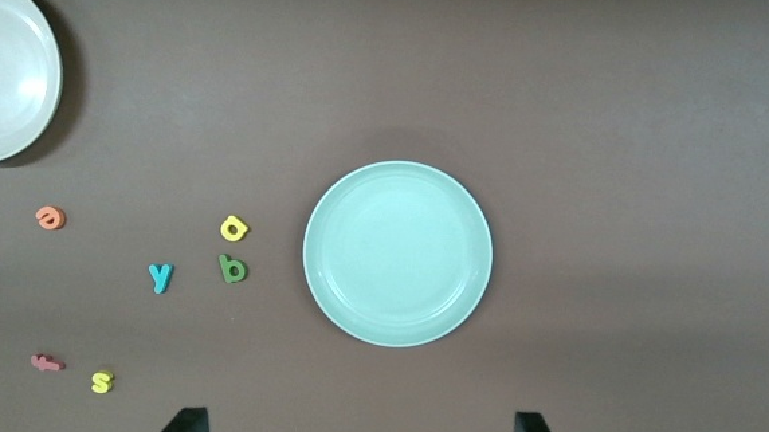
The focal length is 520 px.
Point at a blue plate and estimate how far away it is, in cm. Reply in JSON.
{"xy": [399, 244], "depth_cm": 56.5}
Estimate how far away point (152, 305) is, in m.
0.59
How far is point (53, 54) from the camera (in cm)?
53.8
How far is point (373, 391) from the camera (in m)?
0.59
